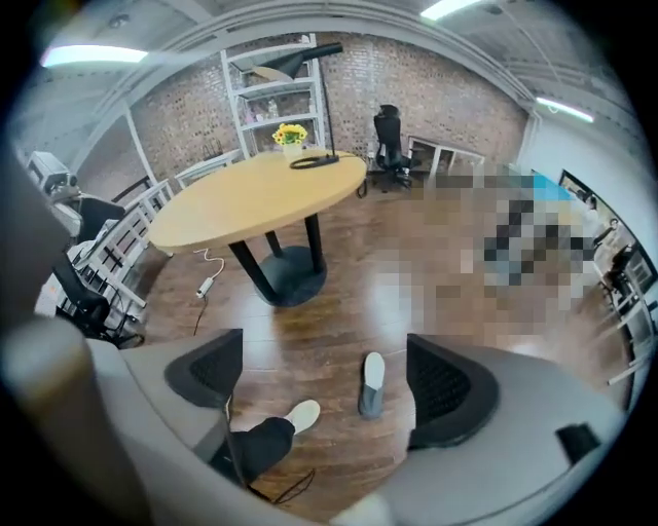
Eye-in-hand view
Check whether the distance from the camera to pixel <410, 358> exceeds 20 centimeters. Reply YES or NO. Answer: NO.
